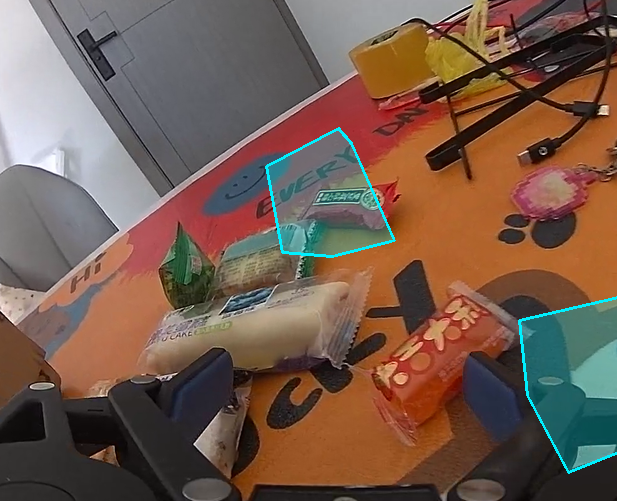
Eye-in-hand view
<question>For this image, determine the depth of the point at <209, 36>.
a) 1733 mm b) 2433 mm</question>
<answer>a) 1733 mm</answer>
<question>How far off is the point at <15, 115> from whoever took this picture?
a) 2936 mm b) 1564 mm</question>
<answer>b) 1564 mm</answer>
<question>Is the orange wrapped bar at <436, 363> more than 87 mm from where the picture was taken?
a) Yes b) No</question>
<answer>a) Yes</answer>
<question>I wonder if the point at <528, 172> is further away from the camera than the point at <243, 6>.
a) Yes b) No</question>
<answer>b) No</answer>
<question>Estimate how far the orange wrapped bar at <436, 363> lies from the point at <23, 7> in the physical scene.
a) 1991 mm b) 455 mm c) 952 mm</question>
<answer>a) 1991 mm</answer>
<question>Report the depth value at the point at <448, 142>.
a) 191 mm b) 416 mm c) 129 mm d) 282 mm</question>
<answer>d) 282 mm</answer>
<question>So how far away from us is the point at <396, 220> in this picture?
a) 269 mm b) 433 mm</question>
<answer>a) 269 mm</answer>
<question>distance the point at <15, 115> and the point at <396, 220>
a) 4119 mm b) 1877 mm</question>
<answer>b) 1877 mm</answer>
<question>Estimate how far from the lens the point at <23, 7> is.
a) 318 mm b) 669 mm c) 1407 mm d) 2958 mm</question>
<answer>c) 1407 mm</answer>
